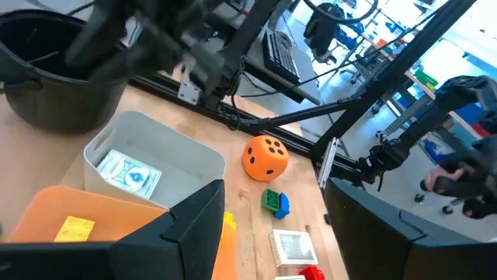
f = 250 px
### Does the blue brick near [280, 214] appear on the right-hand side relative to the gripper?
yes

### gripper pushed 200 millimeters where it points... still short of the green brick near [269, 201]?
yes

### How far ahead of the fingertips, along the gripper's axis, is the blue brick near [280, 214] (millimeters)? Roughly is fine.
352 millimeters

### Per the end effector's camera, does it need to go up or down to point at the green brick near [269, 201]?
down

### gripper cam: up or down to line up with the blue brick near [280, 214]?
down

